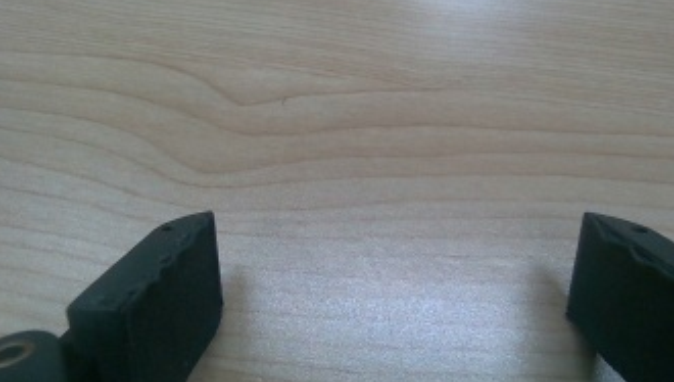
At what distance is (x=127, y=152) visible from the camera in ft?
0.416

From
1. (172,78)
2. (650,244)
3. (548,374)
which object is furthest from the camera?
(172,78)

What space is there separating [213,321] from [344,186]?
0.154ft

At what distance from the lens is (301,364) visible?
0.315 ft

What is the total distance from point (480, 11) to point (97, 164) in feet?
0.426

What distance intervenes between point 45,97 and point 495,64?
0.138m

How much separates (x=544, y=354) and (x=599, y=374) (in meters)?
0.012

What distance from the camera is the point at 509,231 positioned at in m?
0.110

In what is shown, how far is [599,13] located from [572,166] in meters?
0.066

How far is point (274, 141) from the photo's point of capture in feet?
0.416

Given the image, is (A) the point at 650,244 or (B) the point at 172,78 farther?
(B) the point at 172,78

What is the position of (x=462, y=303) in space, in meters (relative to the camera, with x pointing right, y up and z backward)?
(0.029, -0.026, -0.101)

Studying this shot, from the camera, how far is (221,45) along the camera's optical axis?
147mm

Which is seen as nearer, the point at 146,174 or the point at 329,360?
the point at 329,360

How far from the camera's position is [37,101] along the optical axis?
13.8 centimetres

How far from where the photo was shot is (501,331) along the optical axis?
0.097 metres

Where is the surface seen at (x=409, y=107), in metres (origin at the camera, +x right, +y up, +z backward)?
(0.021, 0.025, -0.131)

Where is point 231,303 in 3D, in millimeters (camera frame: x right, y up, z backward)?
(-25, -26, -104)

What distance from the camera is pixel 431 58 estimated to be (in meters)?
0.141

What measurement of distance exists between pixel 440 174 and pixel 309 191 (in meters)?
0.035

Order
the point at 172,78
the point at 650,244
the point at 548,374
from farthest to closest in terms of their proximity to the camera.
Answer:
the point at 172,78, the point at 548,374, the point at 650,244

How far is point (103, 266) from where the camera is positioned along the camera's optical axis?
0.359 feet

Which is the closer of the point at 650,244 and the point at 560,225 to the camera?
the point at 650,244
